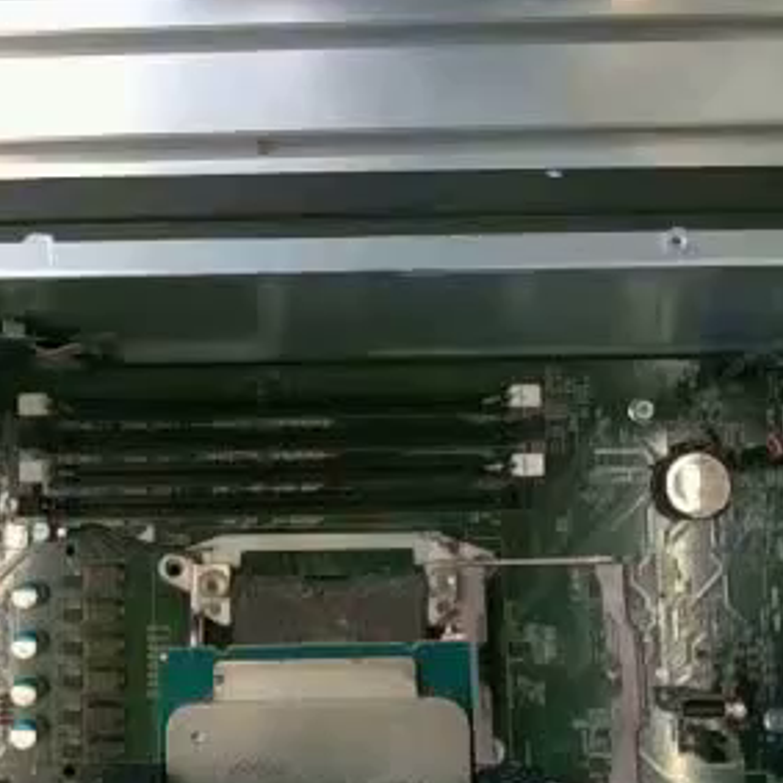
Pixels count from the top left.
Question: The round coin battery narrower than 4.1 cm?
(1) No (2) Yes
Answer: (2) Yes

Question: Does the round coin battery have to shift right or left so it's in the horizontal middle of the photo?
(1) left (2) right
Answer: (1) left

